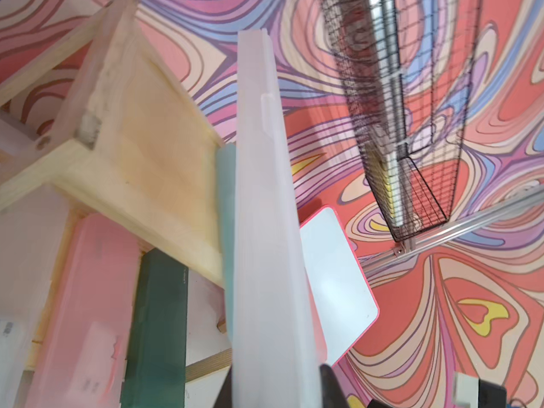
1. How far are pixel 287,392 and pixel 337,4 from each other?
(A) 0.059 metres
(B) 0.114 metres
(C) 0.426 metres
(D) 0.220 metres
C
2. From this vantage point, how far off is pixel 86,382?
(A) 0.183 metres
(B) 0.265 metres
B
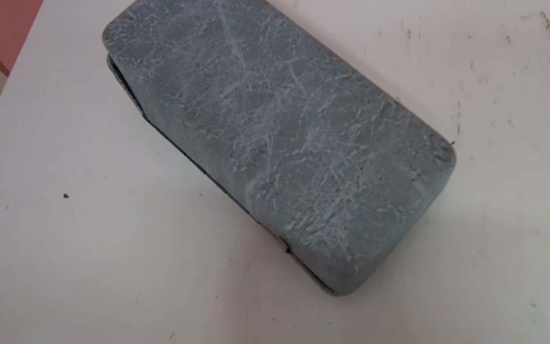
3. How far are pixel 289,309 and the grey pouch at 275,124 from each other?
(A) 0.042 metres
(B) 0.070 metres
B
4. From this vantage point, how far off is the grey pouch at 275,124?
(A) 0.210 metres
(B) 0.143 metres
B
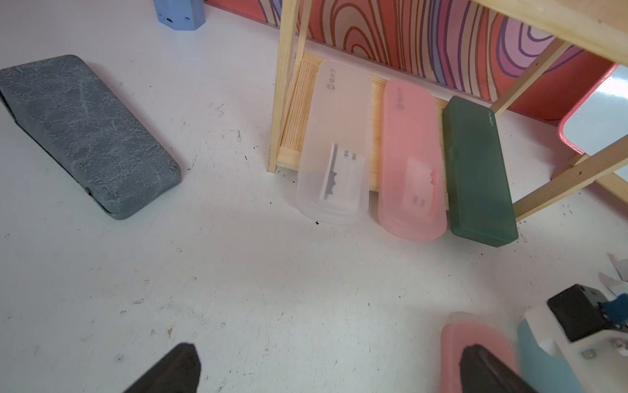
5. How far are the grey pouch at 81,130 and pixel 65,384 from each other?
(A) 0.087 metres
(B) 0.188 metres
B
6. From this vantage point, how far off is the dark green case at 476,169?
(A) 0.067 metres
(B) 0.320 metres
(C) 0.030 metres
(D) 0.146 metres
B
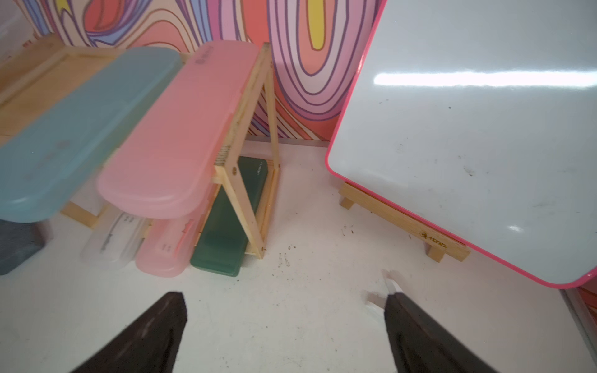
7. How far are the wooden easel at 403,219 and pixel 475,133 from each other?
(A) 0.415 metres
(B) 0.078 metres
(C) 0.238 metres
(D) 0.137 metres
D
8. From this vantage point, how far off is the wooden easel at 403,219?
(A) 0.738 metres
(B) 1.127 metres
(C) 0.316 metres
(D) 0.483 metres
C
